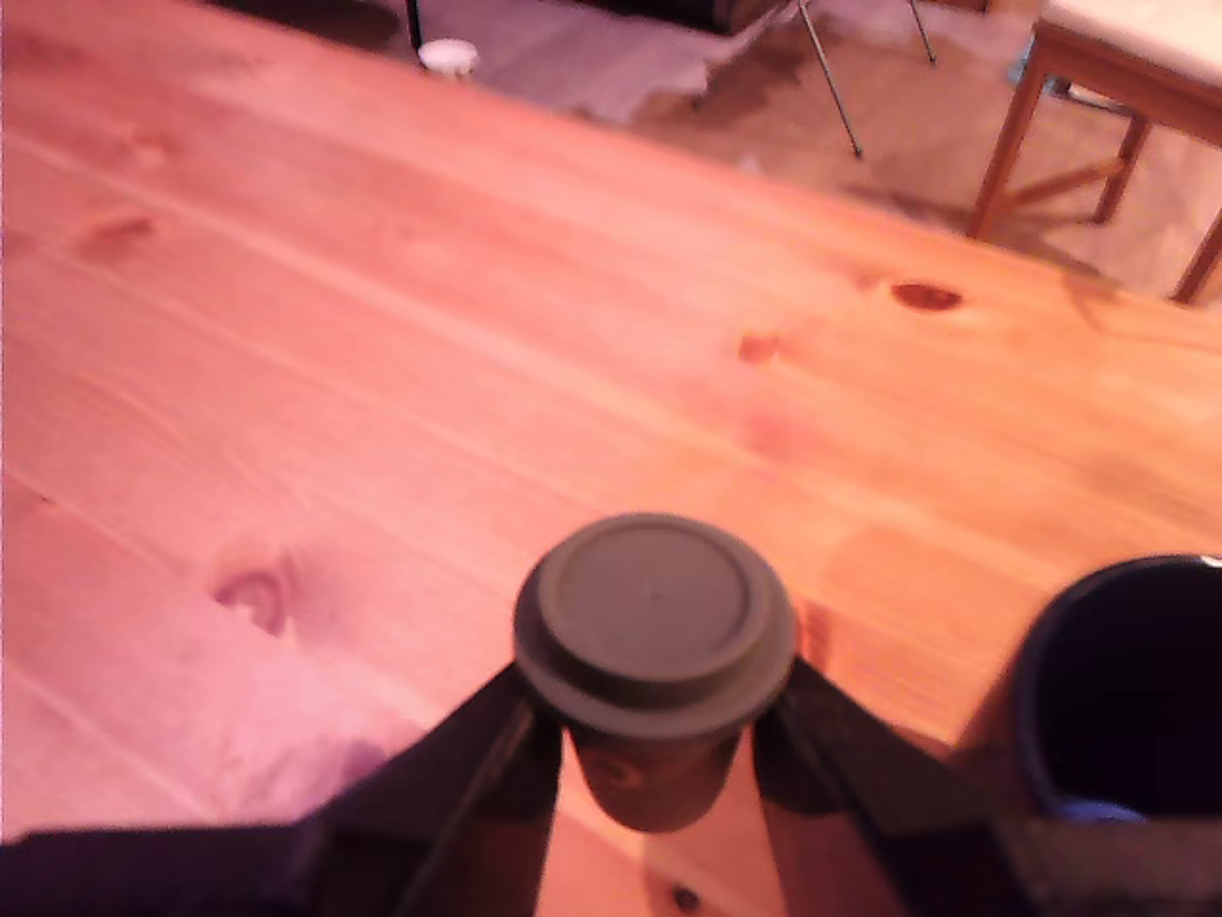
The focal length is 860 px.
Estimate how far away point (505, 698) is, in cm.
10.5
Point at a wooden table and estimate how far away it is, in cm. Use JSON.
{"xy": [380, 346], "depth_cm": 34.5}
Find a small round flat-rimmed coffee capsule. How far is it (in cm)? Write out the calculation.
Position in the image: (653, 621)
Endpoints: (514, 628), (793, 628)
Size in the image = 793 - 514 = 279 px
Physical size ≈ 3.6 cm
Distance from the camera = focal length × physical size / size in the image = 860 × 3.6 / 279 = 11.1 cm
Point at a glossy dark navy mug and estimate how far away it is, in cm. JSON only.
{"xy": [1129, 690], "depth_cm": 18.3}
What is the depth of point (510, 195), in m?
0.424
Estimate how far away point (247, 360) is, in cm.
33.7
